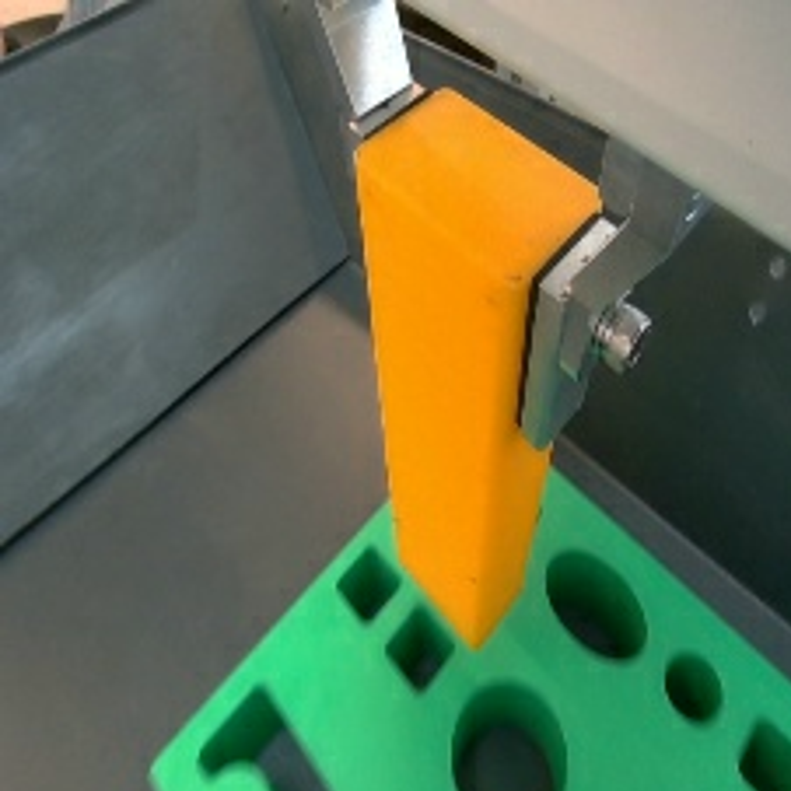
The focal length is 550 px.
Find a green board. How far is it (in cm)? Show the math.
Location: (614, 733)
Edges: (225, 684), (789, 684)
Apparent size = 789 - 225 = 564 px
Real size ≈ 26.9 cm
Depth = focal length × real size / apparent size = 550 × 26.9 / 564 = 26.2 cm
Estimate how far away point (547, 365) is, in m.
0.119
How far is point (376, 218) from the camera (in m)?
0.130
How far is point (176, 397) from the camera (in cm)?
42.3
